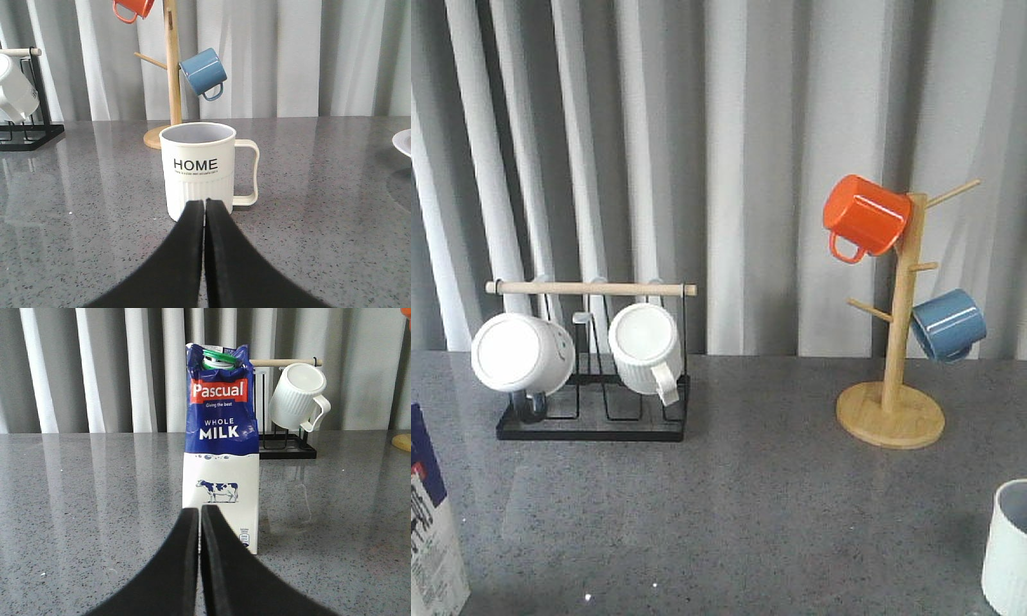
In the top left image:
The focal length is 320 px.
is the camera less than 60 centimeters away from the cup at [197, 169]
yes
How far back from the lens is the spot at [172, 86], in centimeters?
59.1 centimeters
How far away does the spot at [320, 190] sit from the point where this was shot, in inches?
16.3 inches
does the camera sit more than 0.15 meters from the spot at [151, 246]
yes
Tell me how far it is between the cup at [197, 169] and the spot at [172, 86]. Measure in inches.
12.3 inches
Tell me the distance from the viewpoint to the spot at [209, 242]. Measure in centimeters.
9.3 centimeters
